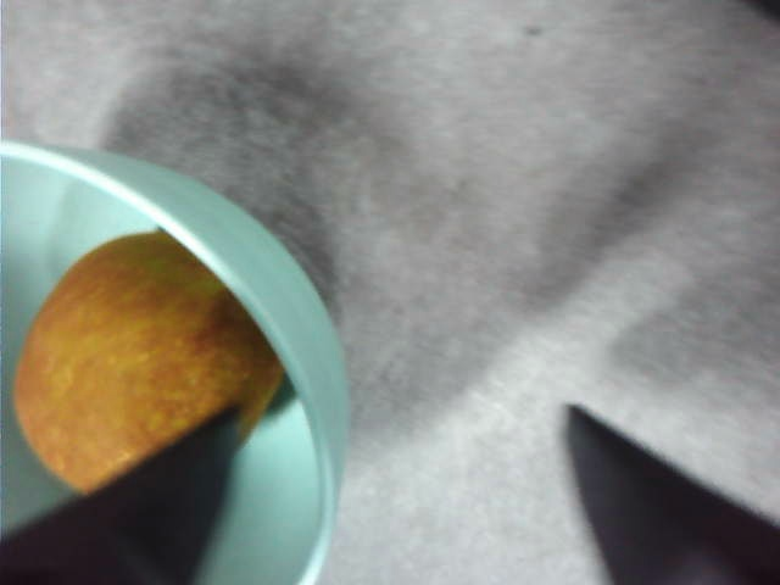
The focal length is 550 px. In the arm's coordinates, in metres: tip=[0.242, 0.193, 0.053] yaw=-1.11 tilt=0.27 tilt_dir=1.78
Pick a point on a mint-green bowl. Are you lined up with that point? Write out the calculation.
Mint-green bowl: pixel (305, 354)
Where the gripper would land: (429, 369)
Gap right in the picture ≈ -0.012 m
Gap up in the picture ≈ 0.026 m
Picture right, in the arm's axes = (cos(yaw), sin(yaw)) = (cos(-1.11), sin(-1.11)) = (0.445, -0.896)
Picture up, in the arm's axes = (-sin(yaw), cos(yaw)) = (0.896, 0.445)
Move = gap right * picture right + gap up * picture up = -0.012 * (0.445, -0.896) + 0.026 * (0.896, 0.445) = (0.018, 0.022) m
Target = tip + move = (0.242, 0.193) + (0.018, 0.022) = (0.260, 0.215) m
Distance to move = sqrt(0.018^2 + 0.022^2) = 0.028 m
Lined up (within 0.02 m)? 0.028 >= 0.02, so no
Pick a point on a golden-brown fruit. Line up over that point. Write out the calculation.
Golden-brown fruit: pixel (122, 366)
Where the gripper would land: (429, 369)
Gap right in the picture ≈ -0.050 m
Gap up in the picture ≈ 0.019 m
Picture right, in the arm's axes = (cos(yaw), sin(yaw)) = (cos(-1.11), sin(-1.11)) = (0.445, -0.896)
Picture up, in the arm's axes = (-sin(yaw), cos(yaw)) = (0.896, 0.445)
Move = gap right * picture right + gap up * picture up = -0.050 * (0.445, -0.896) + 0.019 * (0.896, 0.445) = (-0.005, 0.053) m
Target = tip + move = (0.242, 0.193) + (-0.005, 0.053) = (0.237, 0.246) m
Distance to move = sqrt((-0.005)^2 + 0.053^2) = 0.053 m
Lined up before the move (within 0.02 m)? 0.053 >= 0.02, so no
